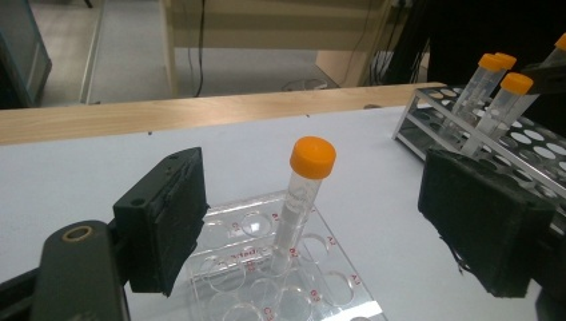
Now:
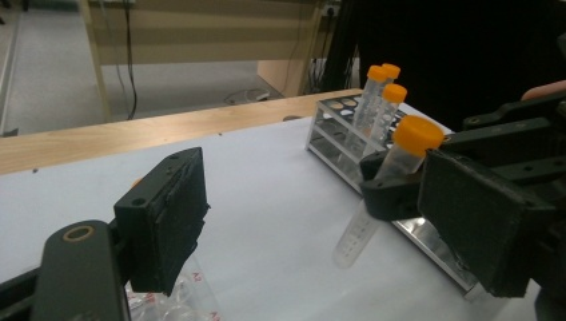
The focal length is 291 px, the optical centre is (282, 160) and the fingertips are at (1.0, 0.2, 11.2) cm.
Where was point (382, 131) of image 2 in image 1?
[495, 123]
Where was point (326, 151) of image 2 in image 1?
[415, 142]
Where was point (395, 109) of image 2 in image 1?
[517, 99]
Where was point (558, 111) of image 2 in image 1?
out of view
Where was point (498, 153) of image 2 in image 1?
out of view
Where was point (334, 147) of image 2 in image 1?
[427, 138]
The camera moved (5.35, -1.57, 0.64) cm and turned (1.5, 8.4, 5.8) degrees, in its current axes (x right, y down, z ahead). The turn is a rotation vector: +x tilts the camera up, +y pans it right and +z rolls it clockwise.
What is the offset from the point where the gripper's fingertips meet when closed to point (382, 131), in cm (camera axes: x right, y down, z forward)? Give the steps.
Match in image 1: (495, 123)
Lens distortion: small
Corrected for the turn = (495, 123) rotated by (-1.5, -8.4, -5.8) degrees = (431, 116)
Shift in x = 431 - 382 = 49 px
Pixels from centre = 431 - 282 = 149 px
Depth = (focal length * move right - pixels from centre * move ahead) / shift = (291 * 5.35 - 149 * 0.64) / 49 = (1556.85 - 95.36) / 49 = 1461.49 / 49 = 29.8 cm
Right of the camera = (x - centre x) * depth / focal length = (382 - 282) * 29.8 / 291 = 10.2 cm
Down from the camera = (y - centre y) * depth / focal length = (131 - 160) * 29.8 / 291 = -3.0 cm
Offset = (right, down, depth) - fingertips = (10.2, -3.0, 29.8) - (1.0, 0.2, 11.2) = (9.2, -3.2, 18.6) cm
Between the fingers? no
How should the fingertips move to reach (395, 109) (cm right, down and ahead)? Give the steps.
Match in image 1: (517, 99)
Lens distortion: small
Corrected for the turn = (517, 99) rotated by (-1.5, -8.4, -5.8) degrees = (447, 93)
Shift in x = 447 - 395 = 52 px
Pixels from centre = 447 - 282 = 165 px
Depth = (focal length * move right - pixels from centre * move ahead) / shift = (291 * 5.35 - 165 * 0.64) / 52 = (1556.85 - 105.6) / 52 = 1451.25 / 52 = 27.9 cm
Right of the camera = (x - centre x) * depth / focal length = (395 - 282) * 27.9 / 291 = 10.8 cm
Down from the camera = (y - centre y) * depth / focal length = (109 - 160) * 27.9 / 291 = -4.9 cm
Offset = (right, down, depth) - fingertips = (10.8, -4.9, 27.9) - (1.0, 0.2, 11.2) = (9.8, -5.1, 16.7) cm
Between the fingers? no
